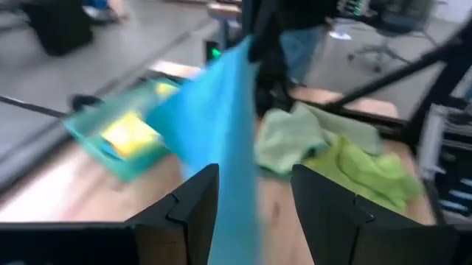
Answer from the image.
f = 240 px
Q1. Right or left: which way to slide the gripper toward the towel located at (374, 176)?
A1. right

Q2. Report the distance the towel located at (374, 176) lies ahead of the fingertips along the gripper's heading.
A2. 28.5 centimeters

